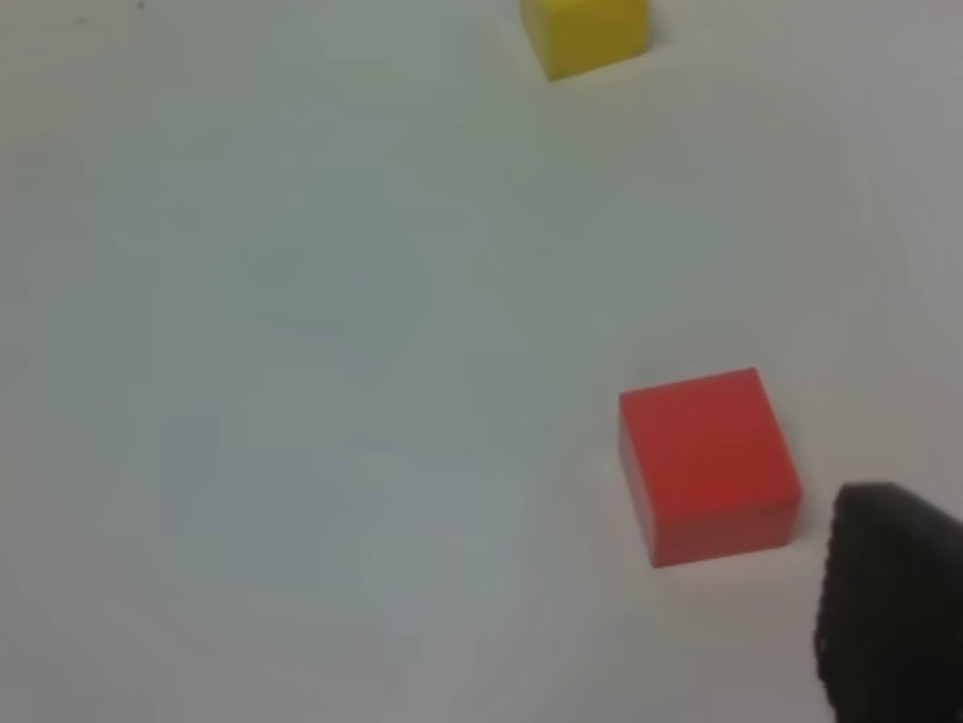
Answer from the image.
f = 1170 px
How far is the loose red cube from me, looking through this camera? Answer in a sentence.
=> Looking through the camera, the loose red cube is about 0.309 metres away.
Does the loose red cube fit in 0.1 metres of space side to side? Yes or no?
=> yes
